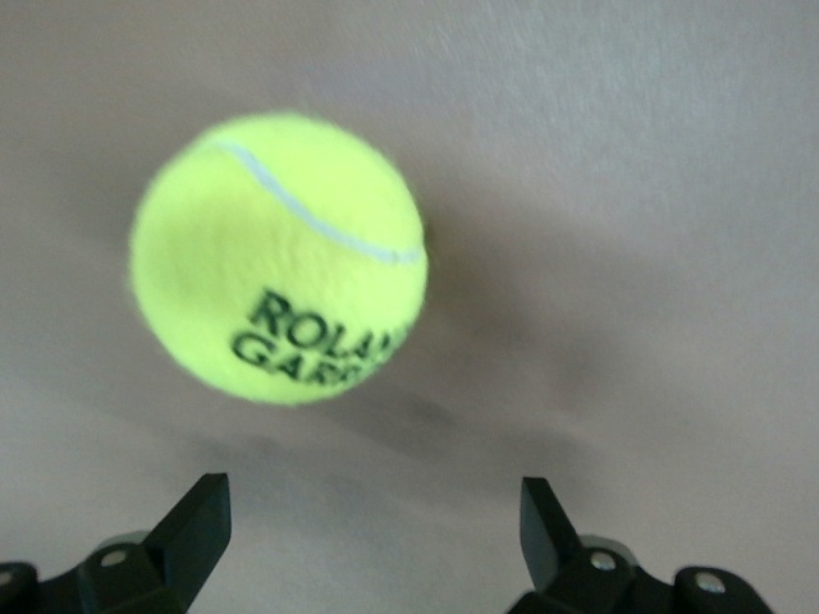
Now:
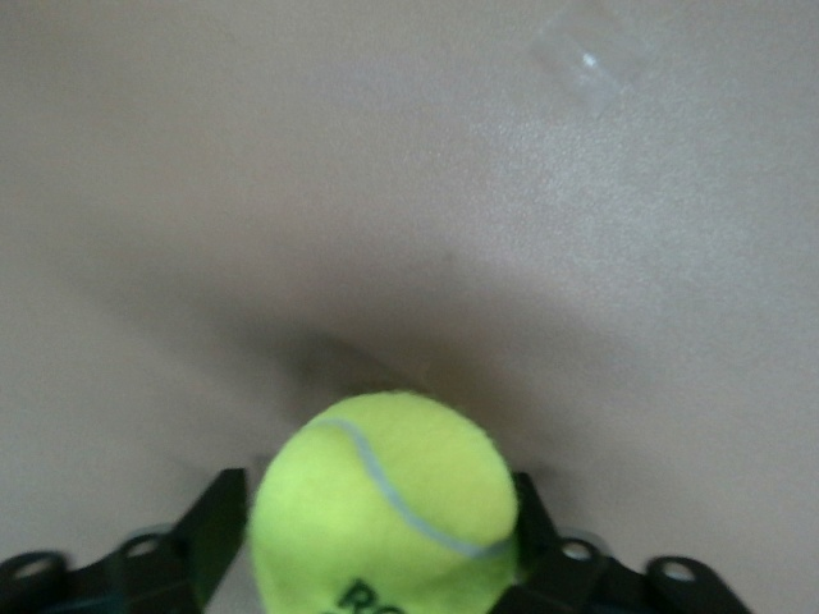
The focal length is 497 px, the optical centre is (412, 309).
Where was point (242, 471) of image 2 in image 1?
on the gripper
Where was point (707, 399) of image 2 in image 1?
[598, 104]
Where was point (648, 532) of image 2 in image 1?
[542, 260]
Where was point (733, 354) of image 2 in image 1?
[626, 47]
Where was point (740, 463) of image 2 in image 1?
[634, 174]
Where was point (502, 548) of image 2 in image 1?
moved
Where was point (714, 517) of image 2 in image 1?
[608, 236]
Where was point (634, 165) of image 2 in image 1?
out of view
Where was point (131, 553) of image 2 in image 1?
on the gripper
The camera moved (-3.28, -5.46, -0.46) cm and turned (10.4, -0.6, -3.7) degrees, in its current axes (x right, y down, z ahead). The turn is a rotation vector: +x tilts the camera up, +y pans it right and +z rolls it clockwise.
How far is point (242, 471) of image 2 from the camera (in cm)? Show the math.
In image 1: it moves with the camera, so can't triangulate
Estimated depth ≈ 14.8 cm
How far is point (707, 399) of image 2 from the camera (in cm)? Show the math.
In image 1: (598, 104)
Lens distortion: small
Without the rotation = (598, 104) rotated by (-10.4, 0.6, 3.7) degrees = (603, 214)
Parallax in y = 214 - 399 = -185 px
Pixels from centre = 214 - 309 = -95 px
Depth = (focal length · move down - pixels from centre · move ahead) / parallax = (497 · (-5.46) - (-95) · (-0.46)) / (-185) = (-2713.62 - 43.7) / (-185) = -2757.32 / (-185) = 14.9 cm
